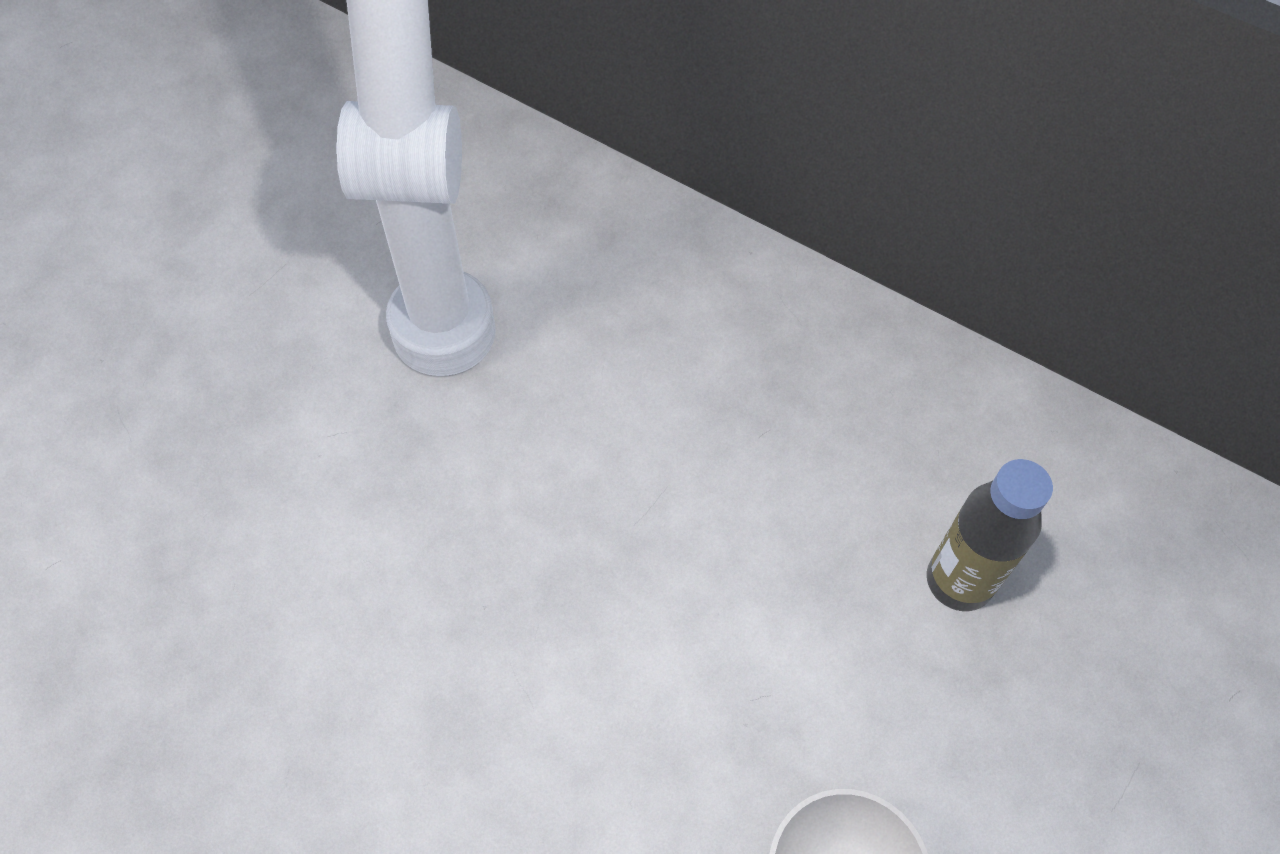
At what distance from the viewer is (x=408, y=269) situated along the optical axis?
29.31 inches

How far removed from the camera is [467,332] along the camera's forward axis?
2.642 ft

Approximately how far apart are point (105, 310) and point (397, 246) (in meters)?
0.27

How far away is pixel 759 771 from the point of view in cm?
70.1

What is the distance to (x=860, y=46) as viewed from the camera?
0.71 meters

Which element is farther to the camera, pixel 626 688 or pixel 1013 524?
pixel 626 688

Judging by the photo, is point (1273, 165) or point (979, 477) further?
point (979, 477)

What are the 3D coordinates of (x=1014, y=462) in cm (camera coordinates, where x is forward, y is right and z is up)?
(64.6, 20.4, -1.9)

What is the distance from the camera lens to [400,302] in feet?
2.68

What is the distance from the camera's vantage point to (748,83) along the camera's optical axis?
2.592 feet

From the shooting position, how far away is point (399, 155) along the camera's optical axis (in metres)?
0.65

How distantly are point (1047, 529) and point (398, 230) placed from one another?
45.6 cm

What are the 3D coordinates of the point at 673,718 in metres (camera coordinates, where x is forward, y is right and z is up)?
(0.715, 0.020, -0.176)

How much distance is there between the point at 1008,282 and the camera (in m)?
0.80

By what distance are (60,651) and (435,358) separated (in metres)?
0.29

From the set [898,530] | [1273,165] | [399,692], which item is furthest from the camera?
[898,530]

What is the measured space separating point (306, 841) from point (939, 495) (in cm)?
44.8

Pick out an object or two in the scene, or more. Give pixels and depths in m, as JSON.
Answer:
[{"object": "bottle", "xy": [990, 536], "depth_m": 0.663}]
